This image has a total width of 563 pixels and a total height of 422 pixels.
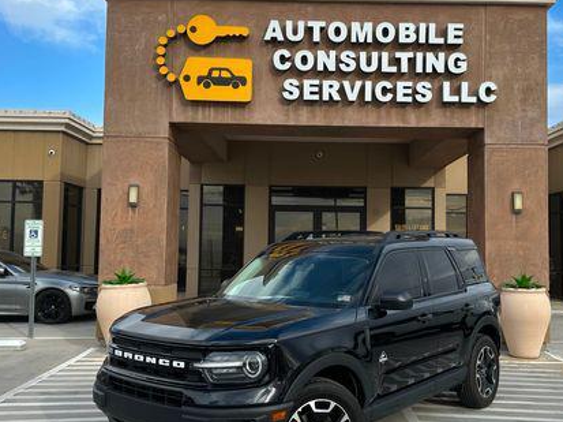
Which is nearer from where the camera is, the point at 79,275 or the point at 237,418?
the point at 237,418

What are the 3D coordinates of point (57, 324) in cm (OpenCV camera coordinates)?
(-484, 246, 1259)

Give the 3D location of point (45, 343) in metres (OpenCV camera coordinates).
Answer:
(-4.12, 2.32, 10.16)

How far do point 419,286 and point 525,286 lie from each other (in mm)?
4343

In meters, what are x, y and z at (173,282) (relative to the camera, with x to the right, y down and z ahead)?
(-1.99, 1.32, 10.60)

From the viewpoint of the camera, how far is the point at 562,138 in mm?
16603

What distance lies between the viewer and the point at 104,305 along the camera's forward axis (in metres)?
9.11

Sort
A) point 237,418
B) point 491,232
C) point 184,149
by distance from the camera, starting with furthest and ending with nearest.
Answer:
point 184,149 > point 491,232 > point 237,418

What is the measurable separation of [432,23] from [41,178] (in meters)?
12.8

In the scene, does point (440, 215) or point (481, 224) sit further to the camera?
point (440, 215)

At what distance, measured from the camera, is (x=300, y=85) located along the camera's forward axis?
391 inches

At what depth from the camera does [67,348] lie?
9689 millimetres

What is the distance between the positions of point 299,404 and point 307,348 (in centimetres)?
38

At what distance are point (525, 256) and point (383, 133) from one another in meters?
3.48

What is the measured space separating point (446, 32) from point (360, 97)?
1927 millimetres

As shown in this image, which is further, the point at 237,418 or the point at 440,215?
the point at 440,215

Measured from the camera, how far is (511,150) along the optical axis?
9.73 m

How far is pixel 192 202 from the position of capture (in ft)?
54.0

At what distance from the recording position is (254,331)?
394 centimetres

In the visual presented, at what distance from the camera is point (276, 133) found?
36.1 ft

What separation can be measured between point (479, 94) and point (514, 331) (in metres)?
4.09

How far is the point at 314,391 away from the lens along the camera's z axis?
3.96 meters

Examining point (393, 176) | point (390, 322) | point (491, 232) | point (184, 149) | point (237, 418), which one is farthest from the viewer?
point (393, 176)
